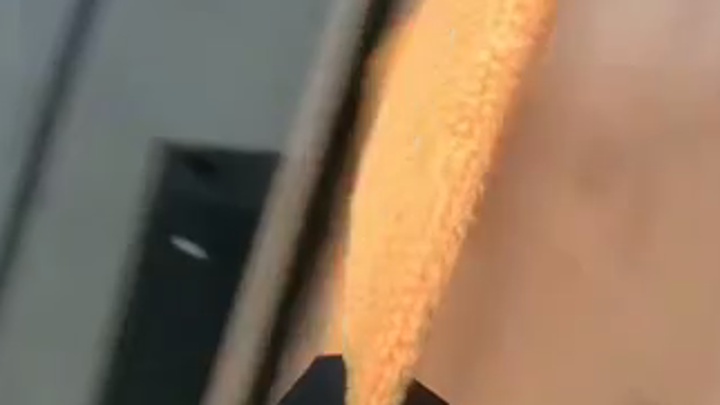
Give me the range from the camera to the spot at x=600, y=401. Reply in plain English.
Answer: It's roughly 1.2ft from the lens.
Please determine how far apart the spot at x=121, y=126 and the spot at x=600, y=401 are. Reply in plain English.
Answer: Straight line: 5.2ft.
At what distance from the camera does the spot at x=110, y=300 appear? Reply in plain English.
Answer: Approximately 5.4ft.
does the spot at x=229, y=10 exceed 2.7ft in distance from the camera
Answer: Yes
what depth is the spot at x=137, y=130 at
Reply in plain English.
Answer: The spot at x=137, y=130 sits about 5.7ft away.
